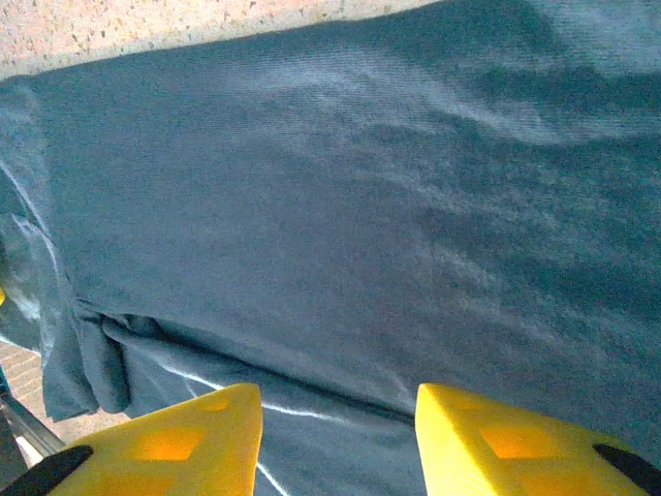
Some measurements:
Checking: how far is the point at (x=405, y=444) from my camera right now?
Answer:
14.8 cm
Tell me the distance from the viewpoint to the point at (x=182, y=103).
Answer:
15.8 cm
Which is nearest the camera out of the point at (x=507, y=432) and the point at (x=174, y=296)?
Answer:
the point at (x=507, y=432)
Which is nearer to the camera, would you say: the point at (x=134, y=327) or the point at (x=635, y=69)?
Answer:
the point at (x=635, y=69)
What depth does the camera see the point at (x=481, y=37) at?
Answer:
9.2 cm
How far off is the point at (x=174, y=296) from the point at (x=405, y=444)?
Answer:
13.3 cm
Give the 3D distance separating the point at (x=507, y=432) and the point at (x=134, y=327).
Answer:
21.5 cm
